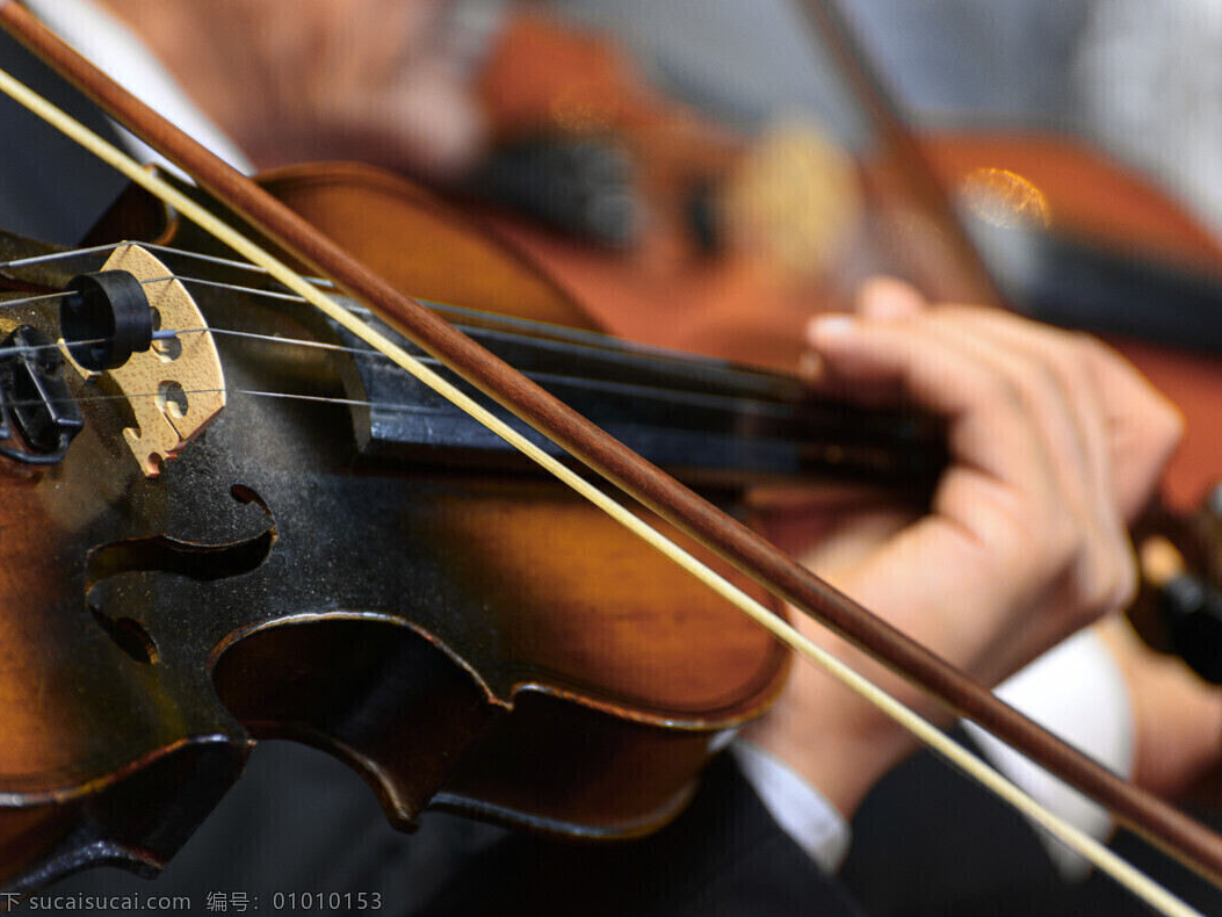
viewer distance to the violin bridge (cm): 25.7
